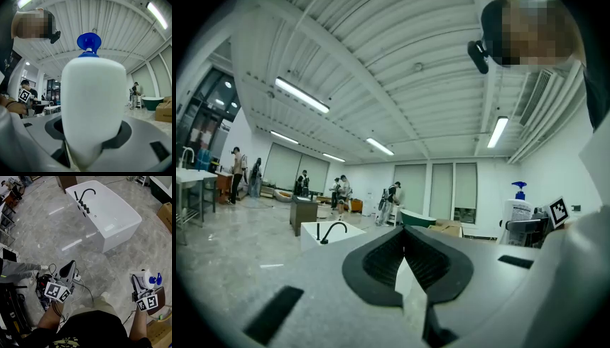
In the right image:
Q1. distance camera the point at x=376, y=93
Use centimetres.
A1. 149.3

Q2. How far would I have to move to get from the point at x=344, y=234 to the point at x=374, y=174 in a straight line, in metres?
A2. 3.906

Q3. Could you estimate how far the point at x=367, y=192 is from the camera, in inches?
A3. 207.1

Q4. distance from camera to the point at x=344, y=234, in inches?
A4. 61.3

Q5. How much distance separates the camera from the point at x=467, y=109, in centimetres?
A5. 162.3

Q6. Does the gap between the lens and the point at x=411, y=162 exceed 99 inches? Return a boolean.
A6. True

